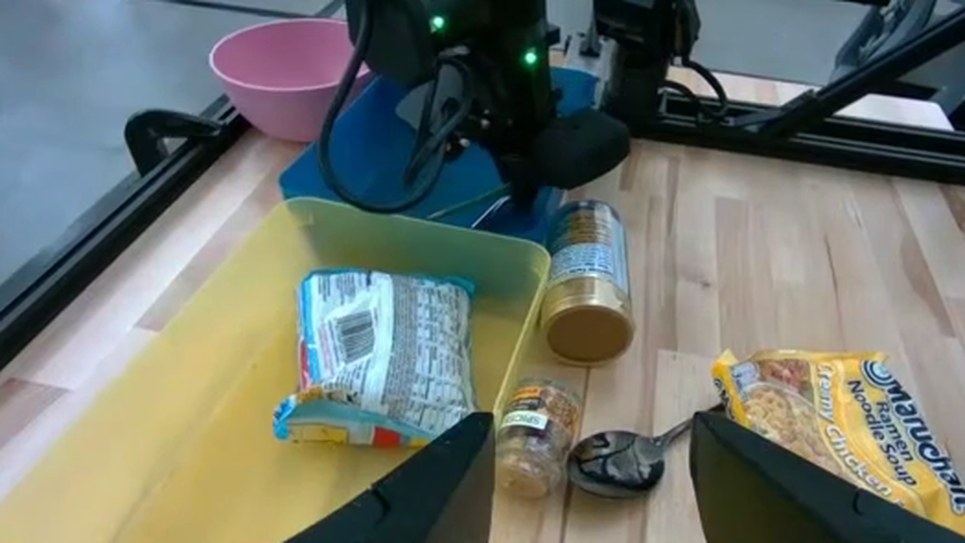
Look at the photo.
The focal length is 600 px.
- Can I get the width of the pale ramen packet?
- 97 mm
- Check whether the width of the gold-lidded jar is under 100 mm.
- yep
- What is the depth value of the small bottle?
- 315 mm
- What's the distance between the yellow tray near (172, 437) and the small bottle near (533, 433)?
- 205 mm
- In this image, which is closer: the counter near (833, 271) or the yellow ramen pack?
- the yellow ramen pack
